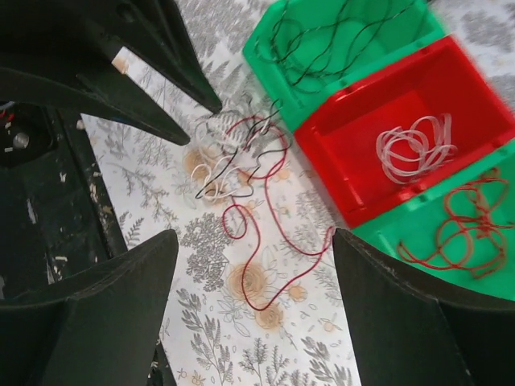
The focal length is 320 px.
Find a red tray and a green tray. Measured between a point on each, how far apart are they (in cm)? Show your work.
Red tray: pixel (435, 82), depth ≈ 34.5 cm
Green tray: pixel (394, 39), depth ≈ 36.8 cm
Offset in the image plane ≈ 6.8 cm
Depth offset = 36.8 - 34.5 = 2.3 cm
Distance = √(offset in the image plane² + depth offset²) = √(6.8² + 2.3²) = 7.2 cm
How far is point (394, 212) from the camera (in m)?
0.285
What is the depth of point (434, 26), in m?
0.315
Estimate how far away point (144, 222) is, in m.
0.361
